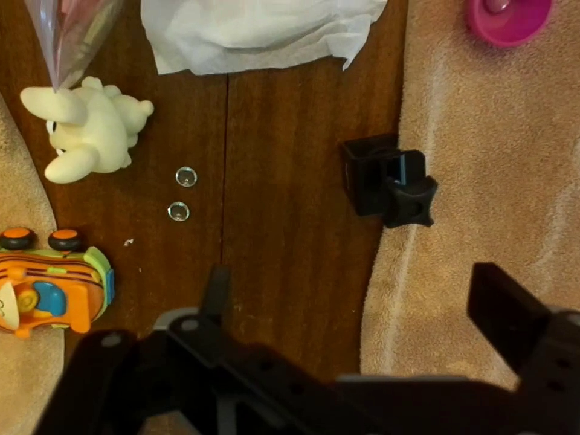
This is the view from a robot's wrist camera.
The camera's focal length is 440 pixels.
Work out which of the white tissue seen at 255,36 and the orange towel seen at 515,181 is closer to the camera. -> The white tissue.
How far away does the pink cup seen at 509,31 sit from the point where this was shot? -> Around 349 mm.
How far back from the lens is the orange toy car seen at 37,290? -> Around 379 mm.
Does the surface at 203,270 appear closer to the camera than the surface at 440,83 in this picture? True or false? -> False.
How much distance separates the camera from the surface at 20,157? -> Around 368 mm.
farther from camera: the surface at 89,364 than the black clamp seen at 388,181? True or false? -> False.
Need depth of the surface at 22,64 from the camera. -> Around 356 mm.
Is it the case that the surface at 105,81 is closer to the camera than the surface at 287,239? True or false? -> True.
